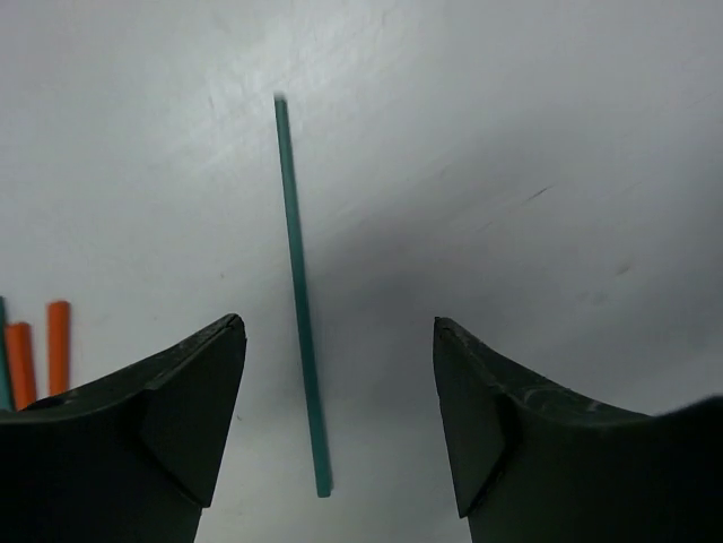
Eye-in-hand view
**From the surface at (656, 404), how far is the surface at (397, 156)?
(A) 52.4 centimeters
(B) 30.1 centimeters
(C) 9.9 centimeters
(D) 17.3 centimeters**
D

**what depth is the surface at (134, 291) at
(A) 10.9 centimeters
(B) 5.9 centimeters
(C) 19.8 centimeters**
C

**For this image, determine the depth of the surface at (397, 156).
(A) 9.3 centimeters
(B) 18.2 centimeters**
B

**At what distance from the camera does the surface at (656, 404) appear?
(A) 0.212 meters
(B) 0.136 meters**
A

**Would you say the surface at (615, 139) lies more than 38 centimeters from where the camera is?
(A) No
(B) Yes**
A

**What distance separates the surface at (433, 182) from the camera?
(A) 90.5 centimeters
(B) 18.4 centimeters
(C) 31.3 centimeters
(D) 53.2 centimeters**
B

